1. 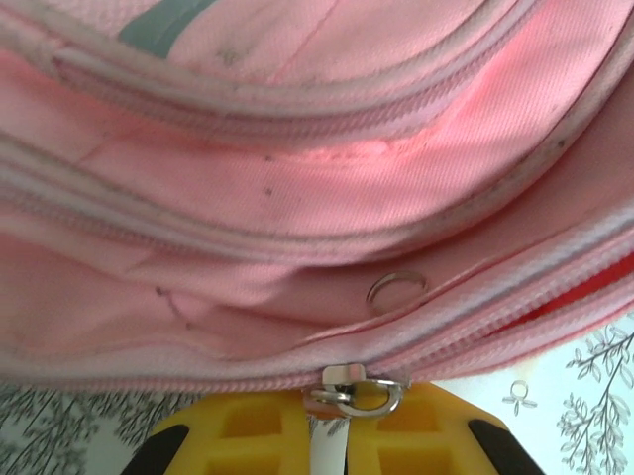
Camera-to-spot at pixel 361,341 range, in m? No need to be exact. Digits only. 0.08
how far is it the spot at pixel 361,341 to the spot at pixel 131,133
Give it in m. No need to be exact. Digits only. 0.06
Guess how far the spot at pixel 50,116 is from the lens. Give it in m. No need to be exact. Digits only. 0.08
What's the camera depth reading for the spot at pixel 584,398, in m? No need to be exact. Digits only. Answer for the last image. 0.13
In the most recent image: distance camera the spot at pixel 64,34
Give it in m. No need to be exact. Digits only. 0.07
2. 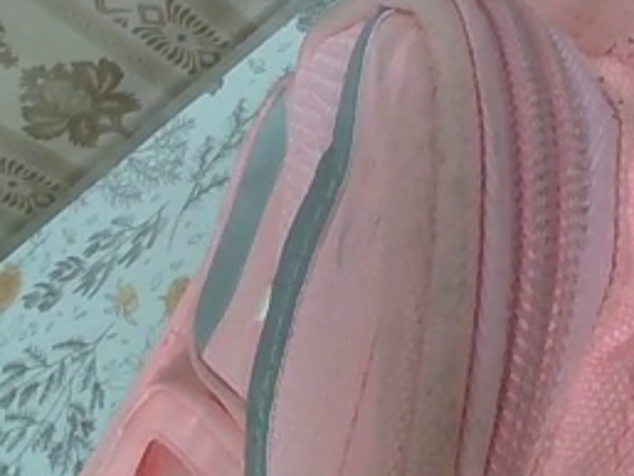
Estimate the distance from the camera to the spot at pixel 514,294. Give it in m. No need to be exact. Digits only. 0.09
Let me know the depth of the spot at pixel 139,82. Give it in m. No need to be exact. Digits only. 0.57
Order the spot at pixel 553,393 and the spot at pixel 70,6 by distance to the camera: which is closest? spot at pixel 553,393
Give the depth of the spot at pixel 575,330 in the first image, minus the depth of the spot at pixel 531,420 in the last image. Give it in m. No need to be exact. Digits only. -0.02
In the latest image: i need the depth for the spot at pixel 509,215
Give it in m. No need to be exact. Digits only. 0.09
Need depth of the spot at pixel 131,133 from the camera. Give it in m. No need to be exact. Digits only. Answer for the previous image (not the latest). 0.08
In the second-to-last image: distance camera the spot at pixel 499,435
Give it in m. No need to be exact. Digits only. 0.06
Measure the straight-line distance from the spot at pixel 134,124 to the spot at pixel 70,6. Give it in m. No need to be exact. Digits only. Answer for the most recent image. 0.09
